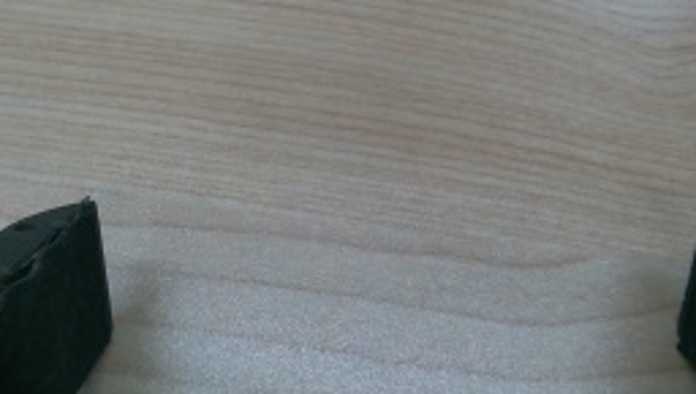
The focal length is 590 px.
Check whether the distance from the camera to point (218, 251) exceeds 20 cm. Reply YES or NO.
NO.

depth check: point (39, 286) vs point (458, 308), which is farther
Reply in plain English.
It's point (458, 308).

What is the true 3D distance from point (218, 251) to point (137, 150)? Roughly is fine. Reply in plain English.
Roughly 3 cm.

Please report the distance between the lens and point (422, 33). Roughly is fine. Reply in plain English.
It's 12 cm away.

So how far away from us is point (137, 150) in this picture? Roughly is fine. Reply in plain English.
Estimated at 11 cm.

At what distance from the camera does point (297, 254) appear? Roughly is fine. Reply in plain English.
Depth: 10 cm.

